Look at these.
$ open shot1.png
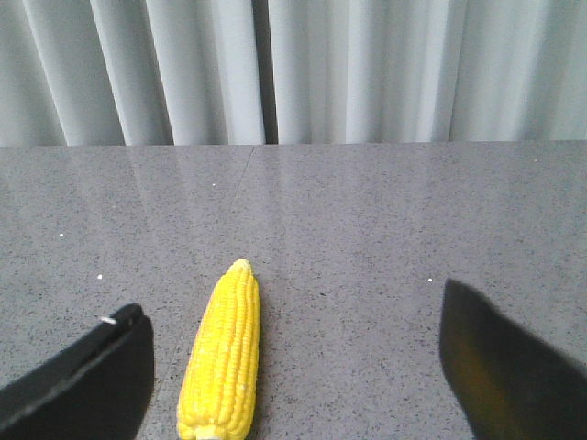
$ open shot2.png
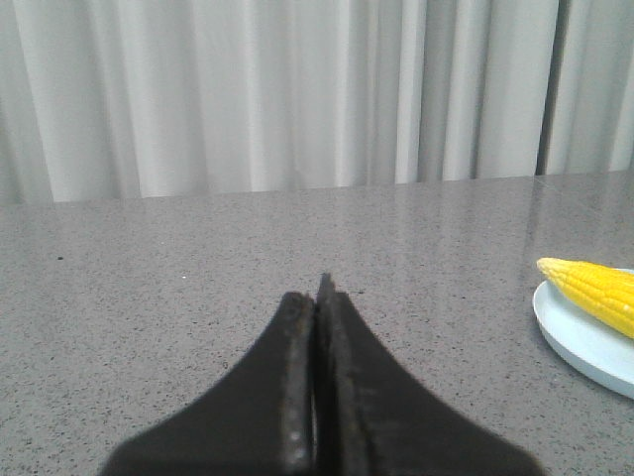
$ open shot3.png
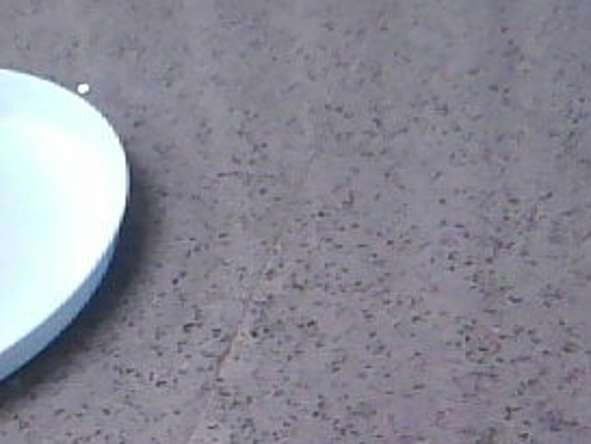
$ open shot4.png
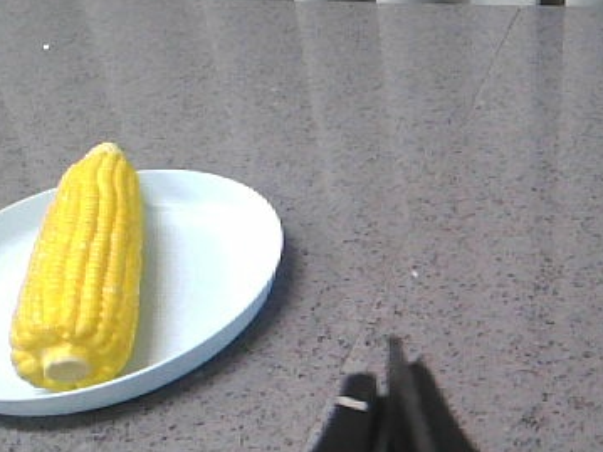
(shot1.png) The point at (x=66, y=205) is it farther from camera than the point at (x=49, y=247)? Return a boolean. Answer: true
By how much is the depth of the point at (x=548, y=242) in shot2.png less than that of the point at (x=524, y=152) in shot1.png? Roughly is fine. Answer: 11 centimetres
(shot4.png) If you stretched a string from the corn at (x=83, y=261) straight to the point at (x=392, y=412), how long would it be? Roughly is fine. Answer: 31 centimetres
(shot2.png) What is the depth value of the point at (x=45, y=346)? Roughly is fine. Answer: 41 centimetres
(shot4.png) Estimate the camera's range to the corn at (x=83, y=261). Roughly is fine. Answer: 39 centimetres
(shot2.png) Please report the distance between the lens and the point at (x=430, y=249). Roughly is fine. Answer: 57 centimetres
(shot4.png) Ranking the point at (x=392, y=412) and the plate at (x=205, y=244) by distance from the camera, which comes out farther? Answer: the plate at (x=205, y=244)
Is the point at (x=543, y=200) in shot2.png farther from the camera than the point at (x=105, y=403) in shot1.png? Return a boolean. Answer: true
